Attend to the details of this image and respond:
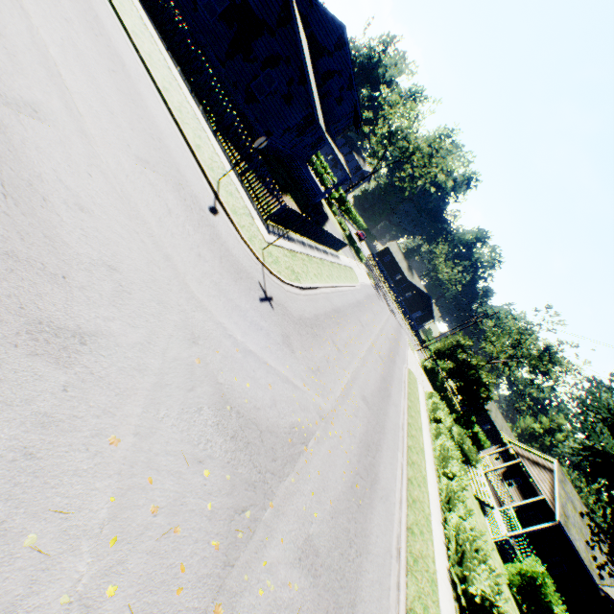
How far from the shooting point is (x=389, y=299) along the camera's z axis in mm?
52219

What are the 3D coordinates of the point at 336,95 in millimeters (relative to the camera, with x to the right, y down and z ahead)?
(2646, -19132, 27766)

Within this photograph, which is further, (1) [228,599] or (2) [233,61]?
(2) [233,61]

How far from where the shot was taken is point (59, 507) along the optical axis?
10.2 ft

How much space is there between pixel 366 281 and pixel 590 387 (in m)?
22.1

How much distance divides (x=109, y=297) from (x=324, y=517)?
6191mm

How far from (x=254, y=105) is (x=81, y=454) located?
73.2 feet

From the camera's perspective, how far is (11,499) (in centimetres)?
284

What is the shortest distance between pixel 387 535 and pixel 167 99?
16.1 metres

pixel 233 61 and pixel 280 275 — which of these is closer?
pixel 280 275

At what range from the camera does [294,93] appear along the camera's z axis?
19.6 meters

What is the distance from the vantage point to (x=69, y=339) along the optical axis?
4.01m

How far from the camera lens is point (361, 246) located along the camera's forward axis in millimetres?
61531

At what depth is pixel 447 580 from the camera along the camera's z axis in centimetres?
1060

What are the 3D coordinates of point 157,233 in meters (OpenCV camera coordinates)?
(-3.29, -1.62, 6.77)

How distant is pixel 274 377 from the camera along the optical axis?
7883 millimetres

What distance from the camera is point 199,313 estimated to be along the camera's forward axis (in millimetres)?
6582

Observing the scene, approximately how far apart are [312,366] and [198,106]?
12921 millimetres

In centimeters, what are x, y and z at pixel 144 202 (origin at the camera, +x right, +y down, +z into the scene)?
(-367, -235, 694)

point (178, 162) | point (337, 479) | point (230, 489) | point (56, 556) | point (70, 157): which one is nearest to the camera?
point (56, 556)

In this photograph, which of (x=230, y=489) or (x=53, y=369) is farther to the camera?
(x=230, y=489)

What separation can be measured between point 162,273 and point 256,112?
18554 millimetres

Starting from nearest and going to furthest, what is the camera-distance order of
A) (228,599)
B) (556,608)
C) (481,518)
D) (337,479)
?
1. (228,599)
2. (337,479)
3. (556,608)
4. (481,518)
